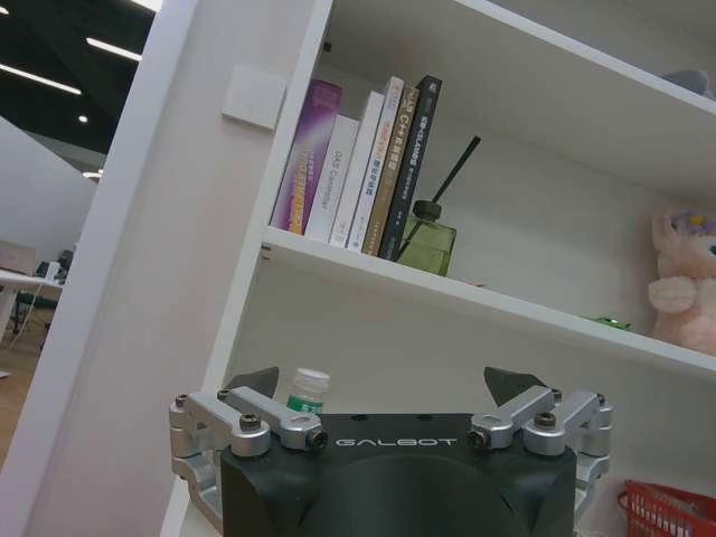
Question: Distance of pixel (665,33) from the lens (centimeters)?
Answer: About 89.0 cm from the camera.

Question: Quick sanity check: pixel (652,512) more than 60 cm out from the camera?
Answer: Yep

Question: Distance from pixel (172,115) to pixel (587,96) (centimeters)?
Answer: I'd say 62.9 cm.

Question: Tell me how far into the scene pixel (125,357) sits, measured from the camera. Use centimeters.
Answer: Its depth is about 66.1 cm.

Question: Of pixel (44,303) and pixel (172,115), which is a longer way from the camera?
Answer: Pixel (44,303) is the farther one.

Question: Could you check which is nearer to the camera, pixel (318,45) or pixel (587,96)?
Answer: The nearer one is pixel (318,45).

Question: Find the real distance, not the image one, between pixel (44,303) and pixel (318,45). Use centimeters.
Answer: 586.5 cm

